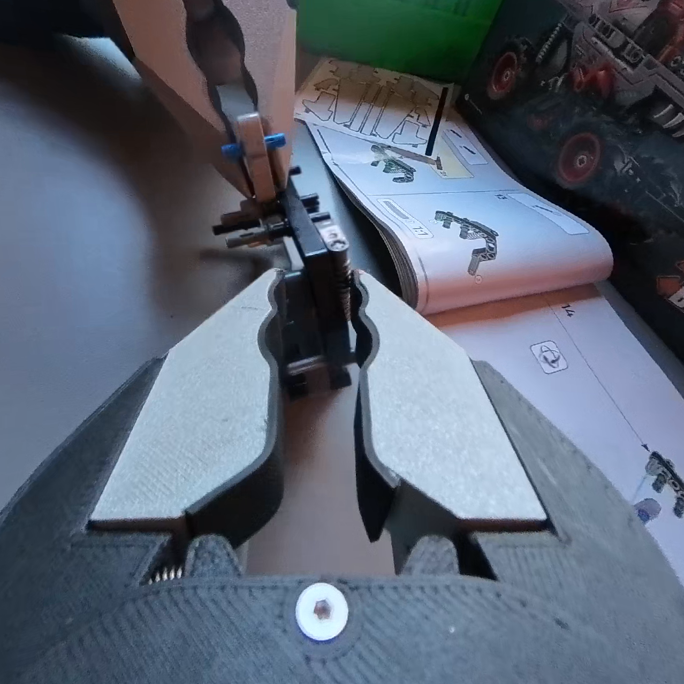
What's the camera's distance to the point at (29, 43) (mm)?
266 mm.
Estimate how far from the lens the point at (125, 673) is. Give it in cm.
4.6 cm.
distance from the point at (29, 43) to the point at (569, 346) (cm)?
38.6 cm.
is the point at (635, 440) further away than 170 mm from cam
Yes.
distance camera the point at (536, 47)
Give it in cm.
26.7 cm.
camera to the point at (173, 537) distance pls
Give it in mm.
63 mm.
